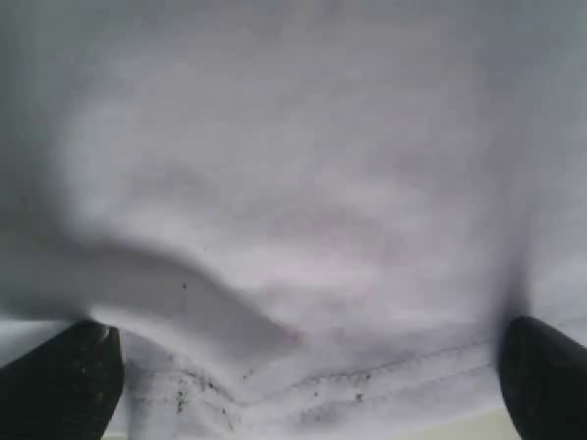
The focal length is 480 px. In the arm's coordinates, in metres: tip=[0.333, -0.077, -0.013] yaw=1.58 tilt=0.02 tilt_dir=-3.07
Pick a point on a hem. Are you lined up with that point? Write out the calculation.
Hem: pixel (343, 393)
Going straight down, the gripper lands at: (310, 335)
Error right in the picture ~ 0.009 m
Error up in the picture ~ -0.015 m
Picture right, in the arm's axes = (cos(yaw), sin(yaw)) = (cos(1.58), sin(1.58)) = (-0.009, 1.000)
Picture up, in the arm's axes = (-sin(yaw), cos(yaw)) = (-1.000, -0.009)
Move = error right * picture right + error up * picture up = 0.009 * (-0.009, 1.000) + (-0.015) * (-1.000, -0.009) = (0.015, 0.009) m
New position = tip + move = (0.333, -0.077) + (0.015, 0.009) = (0.348, -0.068) m
Distance to move = sqrt(0.015**2 + 0.009**2) = 0.017 m
Lined up (within 0.02 m)? 0.017 < 0.02, so yes
